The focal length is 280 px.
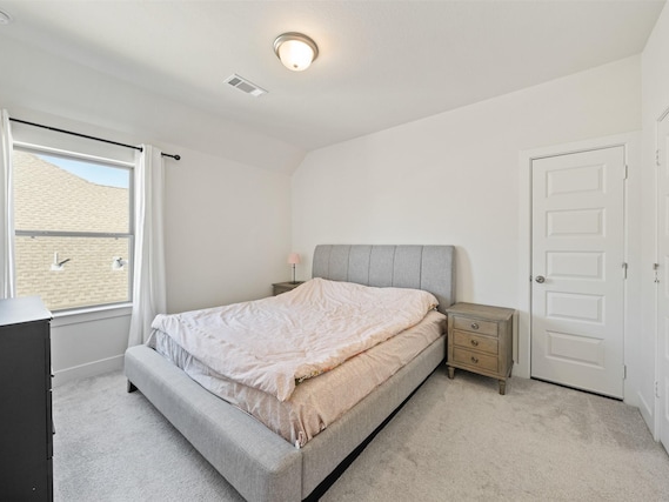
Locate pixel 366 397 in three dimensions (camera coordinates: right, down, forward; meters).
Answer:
(0.19, 0.85, 1.63)

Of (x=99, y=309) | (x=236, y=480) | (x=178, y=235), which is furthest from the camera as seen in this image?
(x=178, y=235)

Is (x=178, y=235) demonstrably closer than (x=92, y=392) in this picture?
No

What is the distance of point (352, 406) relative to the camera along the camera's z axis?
5.04 feet

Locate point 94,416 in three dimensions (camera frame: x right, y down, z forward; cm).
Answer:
(-174, 121, 211)

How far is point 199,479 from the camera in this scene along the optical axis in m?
1.55

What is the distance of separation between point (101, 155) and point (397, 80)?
9.60 ft

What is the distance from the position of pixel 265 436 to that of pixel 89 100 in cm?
310

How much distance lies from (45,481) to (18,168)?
269cm

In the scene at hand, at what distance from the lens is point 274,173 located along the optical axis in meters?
4.44

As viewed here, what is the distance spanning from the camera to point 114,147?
291 centimetres

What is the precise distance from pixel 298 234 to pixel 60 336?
2.97 m

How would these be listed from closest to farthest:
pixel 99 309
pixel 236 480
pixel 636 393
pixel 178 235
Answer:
pixel 236 480, pixel 636 393, pixel 99 309, pixel 178 235

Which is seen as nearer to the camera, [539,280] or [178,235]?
[539,280]

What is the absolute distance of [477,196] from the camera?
285 cm

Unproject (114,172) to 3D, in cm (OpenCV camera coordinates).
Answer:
(-230, -82, 303)

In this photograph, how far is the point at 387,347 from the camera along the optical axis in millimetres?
1983

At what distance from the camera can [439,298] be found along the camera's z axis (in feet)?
9.73

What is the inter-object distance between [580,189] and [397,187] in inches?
67.9

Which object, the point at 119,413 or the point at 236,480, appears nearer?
the point at 236,480

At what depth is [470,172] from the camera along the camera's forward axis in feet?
9.48

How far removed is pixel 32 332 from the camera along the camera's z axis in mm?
999

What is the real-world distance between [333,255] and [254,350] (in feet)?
7.76
